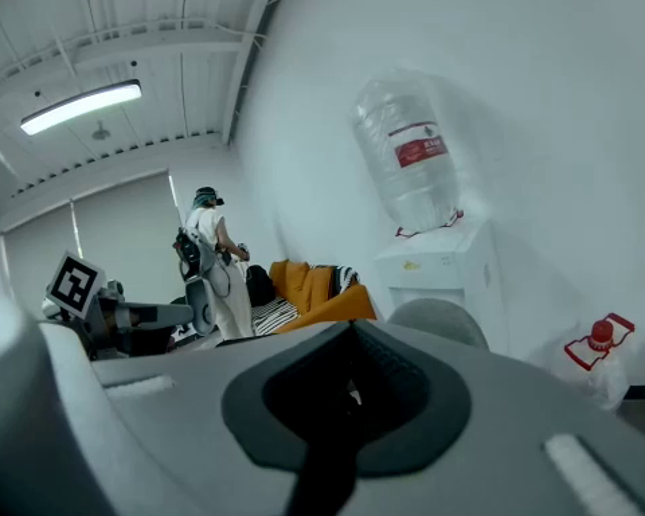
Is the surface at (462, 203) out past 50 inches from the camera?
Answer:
No.
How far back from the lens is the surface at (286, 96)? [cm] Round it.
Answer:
Estimated at 128 centimeters.
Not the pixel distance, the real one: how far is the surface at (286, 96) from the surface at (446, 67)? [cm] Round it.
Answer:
roughly 127 centimeters
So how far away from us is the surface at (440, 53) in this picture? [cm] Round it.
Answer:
It's 41 centimeters away.
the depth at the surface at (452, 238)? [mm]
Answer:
Depth: 486 millimeters.
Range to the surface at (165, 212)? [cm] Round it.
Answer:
Close to 296 centimeters.
